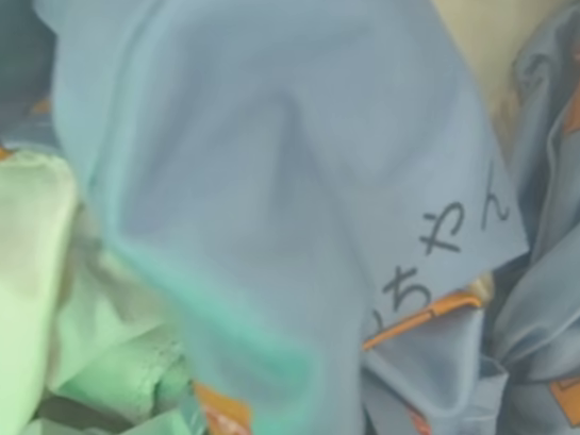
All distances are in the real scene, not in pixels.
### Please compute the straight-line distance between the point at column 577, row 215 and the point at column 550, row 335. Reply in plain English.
Best guess: 2.7 centimetres.

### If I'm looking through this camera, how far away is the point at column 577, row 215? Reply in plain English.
That's 11.3 centimetres.

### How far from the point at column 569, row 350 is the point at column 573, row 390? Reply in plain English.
Somewhere around 1.0 centimetres.

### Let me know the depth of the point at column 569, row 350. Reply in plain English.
The camera is 11.2 centimetres from the point at column 569, row 350.

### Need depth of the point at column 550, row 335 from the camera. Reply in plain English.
11.2 centimetres or so.

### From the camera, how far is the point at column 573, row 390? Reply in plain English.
11.3 centimetres, roughly.

